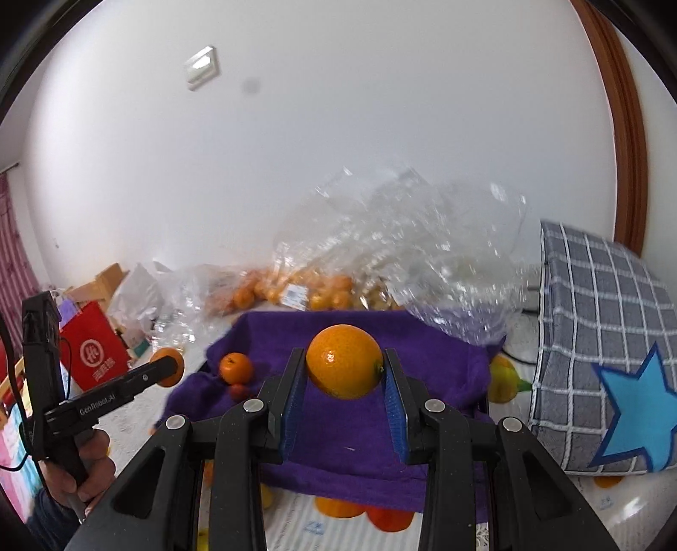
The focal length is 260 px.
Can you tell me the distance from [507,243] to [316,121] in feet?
1.17

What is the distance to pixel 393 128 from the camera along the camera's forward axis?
0.37 metres

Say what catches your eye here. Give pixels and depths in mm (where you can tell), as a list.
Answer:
- red bag (94, 353)
- white wall (339, 126): 394 mm
- blue star (637, 417)
- small mandarin (235, 368): 284 mm
- grey checked cushion (603, 331)
- cloth (348, 442): 202 mm

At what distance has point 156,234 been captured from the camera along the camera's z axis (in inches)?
24.80

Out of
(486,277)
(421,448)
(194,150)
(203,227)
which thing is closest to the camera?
(421,448)

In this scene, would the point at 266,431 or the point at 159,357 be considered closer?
the point at 266,431

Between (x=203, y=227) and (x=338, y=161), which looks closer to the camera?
(x=338, y=161)

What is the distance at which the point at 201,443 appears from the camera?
6.1 cm

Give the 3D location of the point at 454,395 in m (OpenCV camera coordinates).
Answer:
(0.109, 0.112, 0.211)

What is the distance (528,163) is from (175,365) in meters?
0.56

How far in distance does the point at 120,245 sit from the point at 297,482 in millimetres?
988

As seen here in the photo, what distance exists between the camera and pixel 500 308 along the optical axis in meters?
0.24

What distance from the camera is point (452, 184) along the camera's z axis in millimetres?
389

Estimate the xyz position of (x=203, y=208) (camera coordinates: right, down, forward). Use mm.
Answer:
(-316, -159, 543)

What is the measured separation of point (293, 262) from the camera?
0.46m

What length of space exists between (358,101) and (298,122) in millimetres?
112

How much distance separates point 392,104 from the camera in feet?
1.16

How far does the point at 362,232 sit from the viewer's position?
41.3cm
